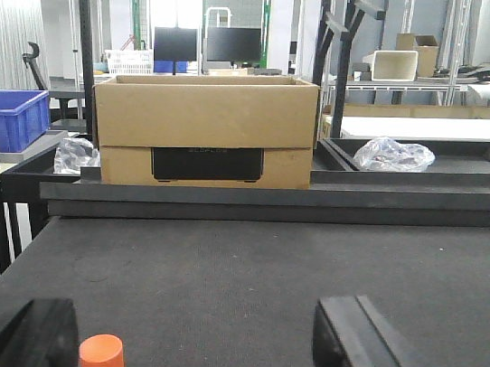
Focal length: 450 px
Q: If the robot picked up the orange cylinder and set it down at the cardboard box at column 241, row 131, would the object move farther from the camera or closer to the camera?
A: farther
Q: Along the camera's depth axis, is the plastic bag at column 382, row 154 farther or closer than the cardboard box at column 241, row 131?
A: farther
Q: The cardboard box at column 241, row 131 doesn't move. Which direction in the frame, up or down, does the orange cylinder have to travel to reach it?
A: up
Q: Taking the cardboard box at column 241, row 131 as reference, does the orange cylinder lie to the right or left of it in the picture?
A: left
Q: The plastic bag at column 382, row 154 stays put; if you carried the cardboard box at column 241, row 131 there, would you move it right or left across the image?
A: right
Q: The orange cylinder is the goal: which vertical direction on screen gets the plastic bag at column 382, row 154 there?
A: down
